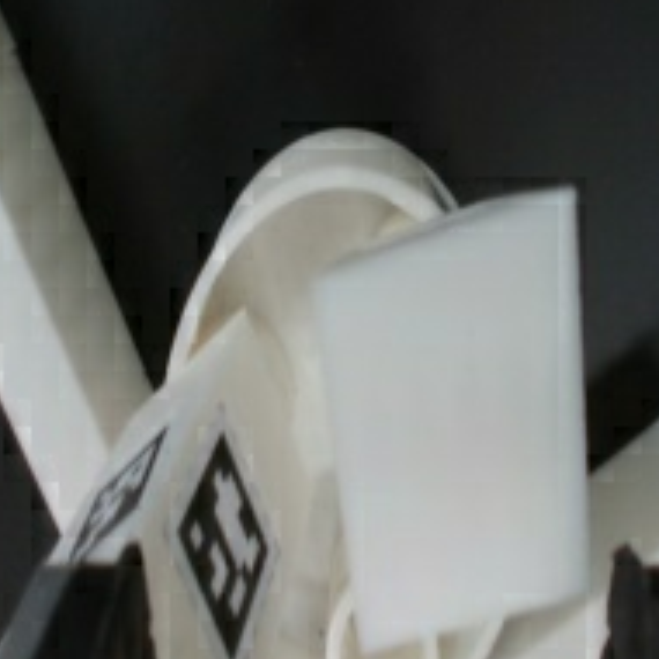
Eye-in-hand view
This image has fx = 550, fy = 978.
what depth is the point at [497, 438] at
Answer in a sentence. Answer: The point at [497, 438] is at a depth of 7.7 cm.
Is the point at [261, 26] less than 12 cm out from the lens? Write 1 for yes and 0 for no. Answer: 0
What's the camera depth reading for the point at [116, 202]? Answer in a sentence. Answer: The estimated depth of the point at [116, 202] from the camera is 16.7 cm.
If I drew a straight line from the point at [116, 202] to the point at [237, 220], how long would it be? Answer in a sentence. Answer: From the point at [116, 202] to the point at [237, 220] it is 5.1 cm.
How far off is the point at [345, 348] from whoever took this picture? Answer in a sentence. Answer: Measured from the camera, the point at [345, 348] is 7.5 cm away.
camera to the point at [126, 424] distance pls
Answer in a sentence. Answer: The z-distance from the camera to the point at [126, 424] is 16.1 cm.
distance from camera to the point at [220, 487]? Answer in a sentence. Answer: From the viewpoint of this photo, the point at [220, 487] is 12.0 cm away.
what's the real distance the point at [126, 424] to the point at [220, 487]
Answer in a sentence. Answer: The point at [126, 424] and the point at [220, 487] are 5.4 cm apart.
